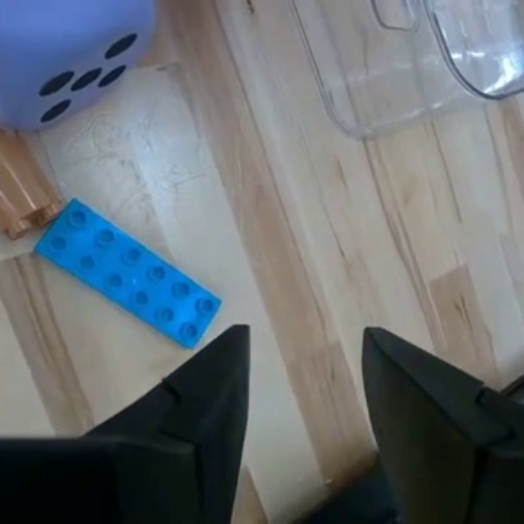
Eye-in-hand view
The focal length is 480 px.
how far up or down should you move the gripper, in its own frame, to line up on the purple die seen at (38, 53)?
0.07 metres up
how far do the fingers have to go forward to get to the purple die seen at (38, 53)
0.09 metres
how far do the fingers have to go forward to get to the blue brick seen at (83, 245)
0.13 metres
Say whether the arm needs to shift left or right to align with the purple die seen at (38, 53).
left
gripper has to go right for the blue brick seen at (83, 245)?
nope
